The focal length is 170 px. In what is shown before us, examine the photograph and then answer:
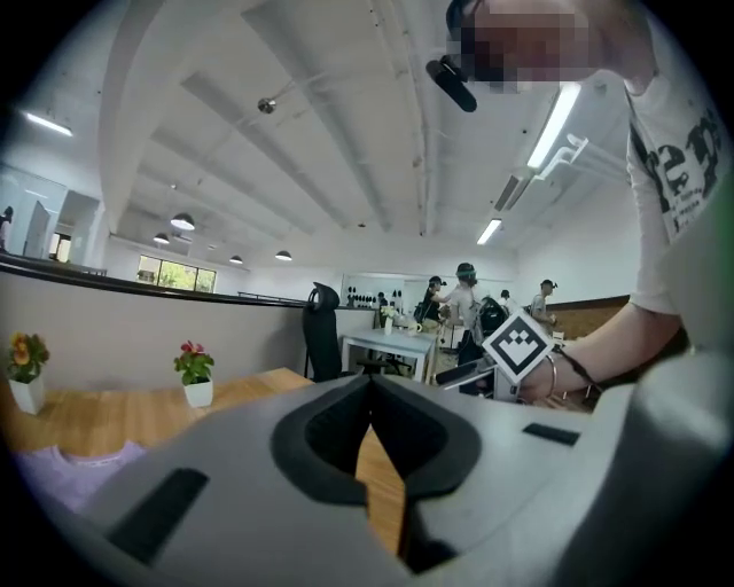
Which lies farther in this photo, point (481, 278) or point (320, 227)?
point (320, 227)

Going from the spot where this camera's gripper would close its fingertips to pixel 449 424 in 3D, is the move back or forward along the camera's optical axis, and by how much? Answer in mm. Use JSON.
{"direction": "back", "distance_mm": 56}

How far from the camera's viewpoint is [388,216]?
4572 mm

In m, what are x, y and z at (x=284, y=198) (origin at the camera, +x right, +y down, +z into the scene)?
(-2.123, -2.430, 3.924)

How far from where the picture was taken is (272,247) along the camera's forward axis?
5658mm

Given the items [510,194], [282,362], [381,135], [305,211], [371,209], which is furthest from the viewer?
[305,211]

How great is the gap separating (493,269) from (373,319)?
4149mm

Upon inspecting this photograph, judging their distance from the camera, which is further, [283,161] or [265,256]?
[265,256]

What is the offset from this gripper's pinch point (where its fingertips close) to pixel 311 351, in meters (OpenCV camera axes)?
(-0.271, 0.223, 0.662)

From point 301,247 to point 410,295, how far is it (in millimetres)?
3990

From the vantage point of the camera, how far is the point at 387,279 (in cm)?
543.8

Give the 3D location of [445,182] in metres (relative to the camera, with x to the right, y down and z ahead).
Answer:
(1.485, -2.091, 2.812)

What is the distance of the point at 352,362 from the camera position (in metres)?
1.673

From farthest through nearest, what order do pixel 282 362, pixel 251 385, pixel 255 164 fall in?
pixel 255 164, pixel 282 362, pixel 251 385

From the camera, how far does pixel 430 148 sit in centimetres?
196.5

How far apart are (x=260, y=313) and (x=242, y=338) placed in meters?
0.149

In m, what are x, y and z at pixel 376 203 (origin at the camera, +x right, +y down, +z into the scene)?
(0.231, -2.182, 3.955)

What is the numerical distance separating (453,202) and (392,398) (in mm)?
4256

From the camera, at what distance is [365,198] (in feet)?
11.866

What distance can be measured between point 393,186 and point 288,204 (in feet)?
9.391

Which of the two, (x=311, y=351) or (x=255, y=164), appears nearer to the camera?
(x=311, y=351)

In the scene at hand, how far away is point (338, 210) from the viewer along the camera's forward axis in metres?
4.591

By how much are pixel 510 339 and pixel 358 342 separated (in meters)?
1.459

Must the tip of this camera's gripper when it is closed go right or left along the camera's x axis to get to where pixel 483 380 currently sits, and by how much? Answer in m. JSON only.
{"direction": "right", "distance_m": 0.137}

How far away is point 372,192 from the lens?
3585mm

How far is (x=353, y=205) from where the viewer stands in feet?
14.051

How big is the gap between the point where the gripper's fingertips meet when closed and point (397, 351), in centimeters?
136.2
